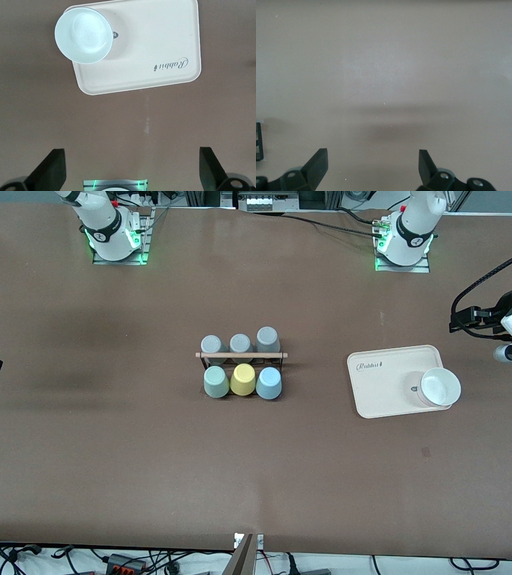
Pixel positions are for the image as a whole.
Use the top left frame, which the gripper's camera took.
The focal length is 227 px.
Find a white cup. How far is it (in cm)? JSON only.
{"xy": [84, 35], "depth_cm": 50.8}
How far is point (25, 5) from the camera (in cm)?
49.7
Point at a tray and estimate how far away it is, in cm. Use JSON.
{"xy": [158, 41], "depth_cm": 54.0}
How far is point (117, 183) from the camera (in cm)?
67.5
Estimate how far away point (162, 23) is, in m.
0.526
